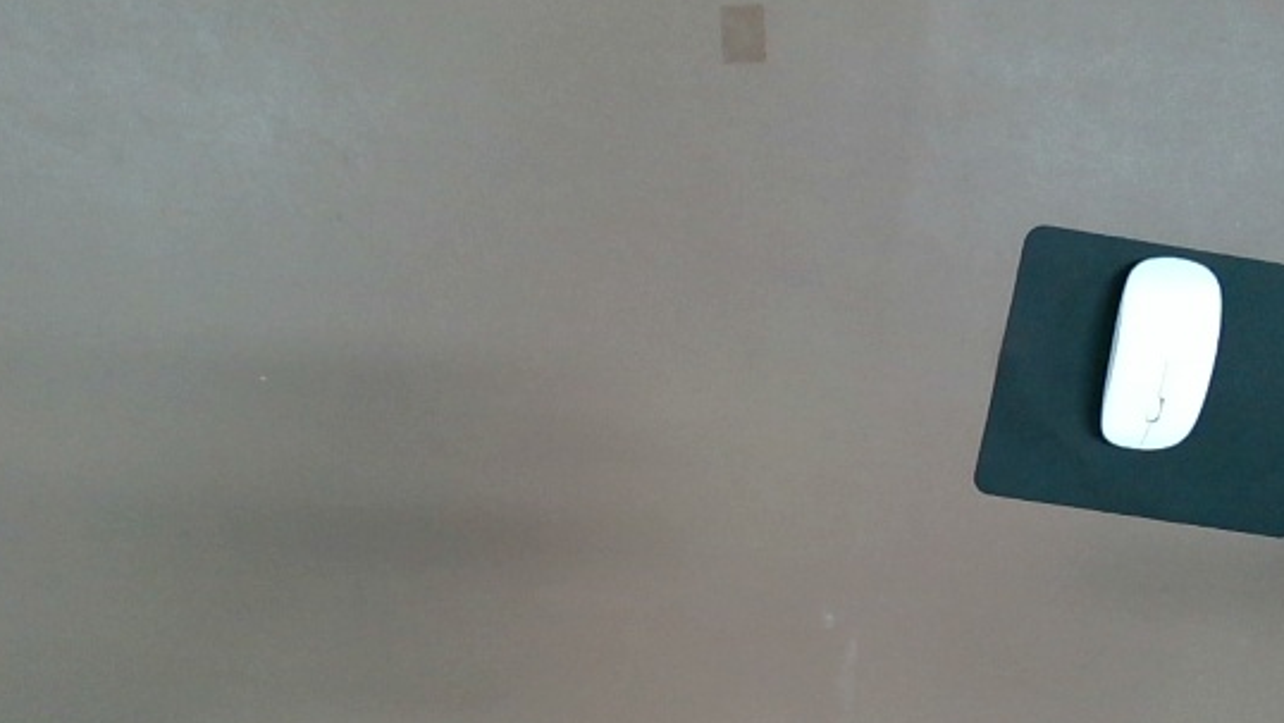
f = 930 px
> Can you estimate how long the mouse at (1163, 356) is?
Roughly 111 mm
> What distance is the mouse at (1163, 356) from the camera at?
Roughly 525 mm
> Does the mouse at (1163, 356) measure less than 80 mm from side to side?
Yes
